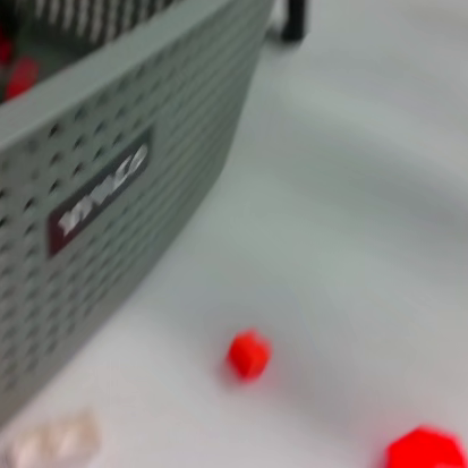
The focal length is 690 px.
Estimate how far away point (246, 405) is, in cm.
29.8
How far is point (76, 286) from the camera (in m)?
0.24
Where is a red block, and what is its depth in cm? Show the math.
Location: (427, 448)
Edges: (389, 447), (461, 447)
Apparent span = 461 − 389 = 72 px
Physical span ≈ 3.0 cm
Depth = focal length × physical span ÷ apparent span = 690 × 3.0 ÷ 72 = 28.8 cm
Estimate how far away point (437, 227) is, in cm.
41.1
